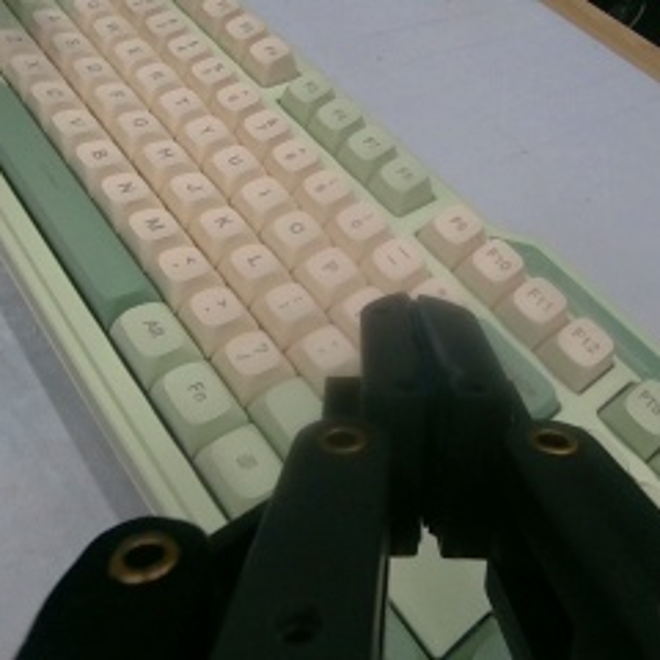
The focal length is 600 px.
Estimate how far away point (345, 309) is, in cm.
18.0
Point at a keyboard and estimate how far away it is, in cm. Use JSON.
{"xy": [204, 204], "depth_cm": 19.6}
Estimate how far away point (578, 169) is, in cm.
30.7
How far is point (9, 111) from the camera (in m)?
0.207
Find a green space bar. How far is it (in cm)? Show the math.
Position in the image: (111, 281)
Edges: (31, 213), (77, 183)
Size in the image = √((77 − 31)² + (213 − 183)²) = 55 px
Real size ≈ 1.7 cm
Depth = focal length × real size ÷ size in the image = 600 × 1.7 ÷ 55 = 18.5 cm
